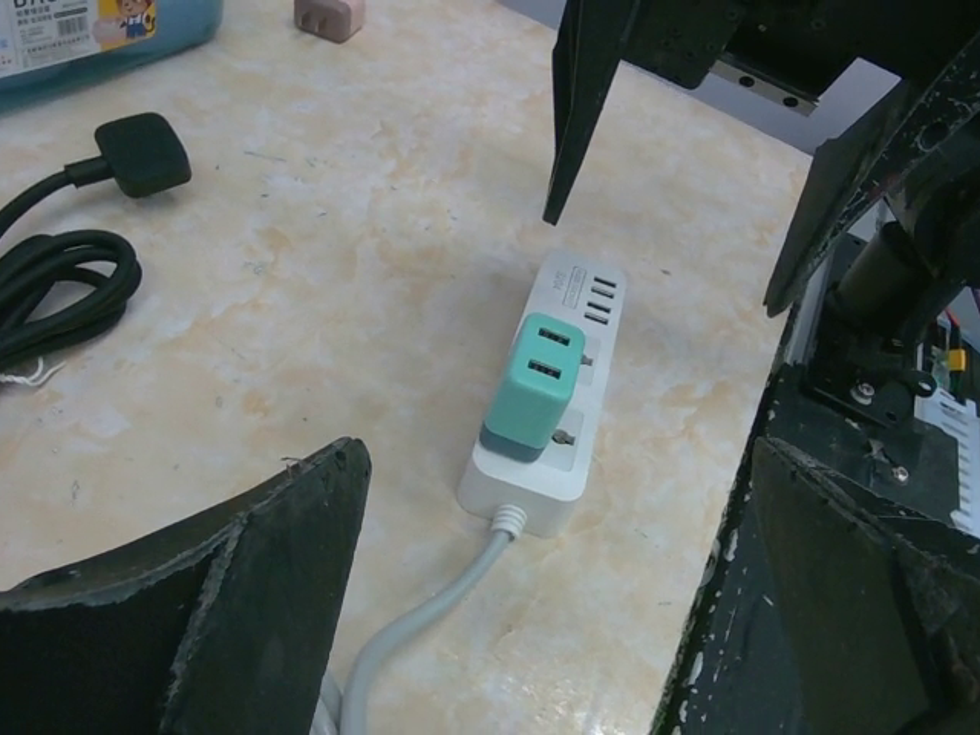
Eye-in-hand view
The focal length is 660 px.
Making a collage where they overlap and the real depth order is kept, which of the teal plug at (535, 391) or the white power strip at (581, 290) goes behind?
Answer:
the white power strip
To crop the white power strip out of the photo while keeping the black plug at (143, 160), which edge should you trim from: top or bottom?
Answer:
bottom
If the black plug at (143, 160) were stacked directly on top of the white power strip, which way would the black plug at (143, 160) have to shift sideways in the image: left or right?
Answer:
right
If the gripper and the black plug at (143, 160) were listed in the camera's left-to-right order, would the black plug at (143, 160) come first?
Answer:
yes
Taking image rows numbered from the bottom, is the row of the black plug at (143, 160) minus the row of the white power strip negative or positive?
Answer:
positive
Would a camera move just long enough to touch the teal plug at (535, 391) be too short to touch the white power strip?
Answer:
yes
